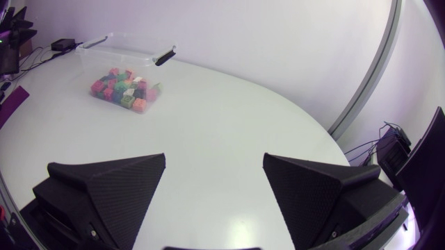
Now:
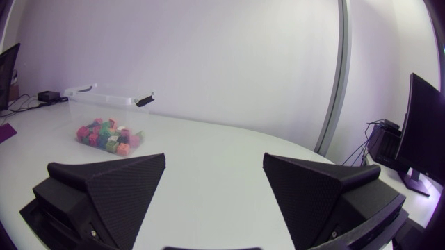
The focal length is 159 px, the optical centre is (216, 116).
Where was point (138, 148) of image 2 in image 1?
[155, 102]
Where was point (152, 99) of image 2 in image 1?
[173, 54]
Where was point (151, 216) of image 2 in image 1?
[163, 182]
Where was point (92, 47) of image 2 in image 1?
out of view
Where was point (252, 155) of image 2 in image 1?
[270, 121]
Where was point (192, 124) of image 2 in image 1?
[214, 74]
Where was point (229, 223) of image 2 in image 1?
[233, 196]
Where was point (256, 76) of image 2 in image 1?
[290, 36]
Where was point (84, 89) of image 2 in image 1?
[98, 40]
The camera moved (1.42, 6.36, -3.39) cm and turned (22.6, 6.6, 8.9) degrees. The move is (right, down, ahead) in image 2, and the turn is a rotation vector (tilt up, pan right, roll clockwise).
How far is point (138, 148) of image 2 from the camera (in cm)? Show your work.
Match in image 1: (155, 102)
Lens distortion: too large to triangulate
Depth ≈ 44.9 cm
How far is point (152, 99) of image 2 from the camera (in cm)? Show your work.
Match in image 1: (173, 54)
Lens distortion: too large to triangulate
Depth ≈ 44.5 cm
